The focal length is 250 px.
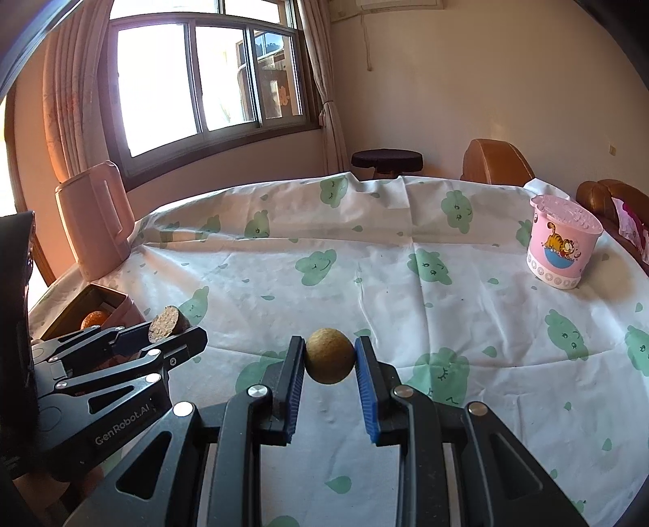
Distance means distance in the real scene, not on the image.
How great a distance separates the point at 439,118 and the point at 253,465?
245.1cm

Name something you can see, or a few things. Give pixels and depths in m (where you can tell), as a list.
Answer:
- pink cartoon mug [562, 243]
- dark stool [385, 158]: 1.707 m
- small round brown-yellow fruit [329, 361]: 0.106 m

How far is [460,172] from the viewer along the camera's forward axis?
1.894 metres

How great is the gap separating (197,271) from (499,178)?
3.882 feet

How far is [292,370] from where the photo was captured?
9.2 cm

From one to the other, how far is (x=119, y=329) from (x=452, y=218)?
36.7 cm

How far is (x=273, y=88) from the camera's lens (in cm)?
153.2

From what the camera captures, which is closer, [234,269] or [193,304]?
[193,304]

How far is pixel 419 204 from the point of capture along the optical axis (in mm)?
304

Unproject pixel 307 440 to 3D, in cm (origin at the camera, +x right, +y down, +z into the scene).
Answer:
(-1.2, 9.7, 12.7)

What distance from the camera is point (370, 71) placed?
1707 mm

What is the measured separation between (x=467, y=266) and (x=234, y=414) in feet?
0.868

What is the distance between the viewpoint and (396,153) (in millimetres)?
1829

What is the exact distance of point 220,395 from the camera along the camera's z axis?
0.157 metres

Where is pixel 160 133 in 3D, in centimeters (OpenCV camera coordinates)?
(-92.4, -80.6, 97.0)

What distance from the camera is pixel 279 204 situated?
356 mm

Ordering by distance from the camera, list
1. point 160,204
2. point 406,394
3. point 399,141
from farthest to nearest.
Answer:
point 399,141
point 160,204
point 406,394

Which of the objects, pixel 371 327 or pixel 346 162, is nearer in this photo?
pixel 371 327
